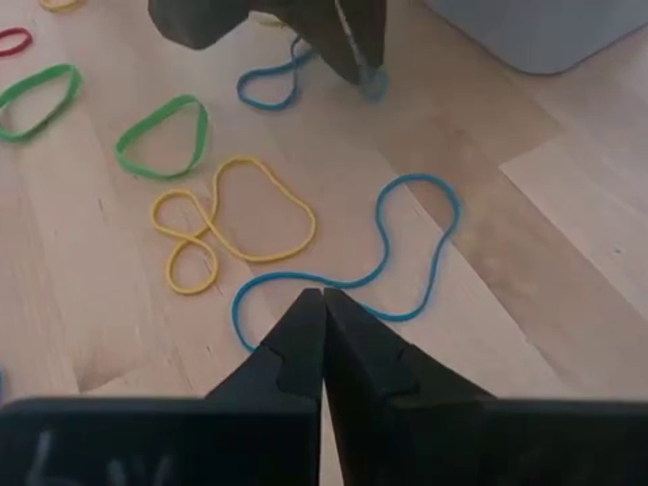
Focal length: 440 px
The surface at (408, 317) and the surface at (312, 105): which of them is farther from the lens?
the surface at (312, 105)
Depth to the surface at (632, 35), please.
about 28.7 centimeters
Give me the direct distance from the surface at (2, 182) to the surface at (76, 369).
about 13.3 centimeters
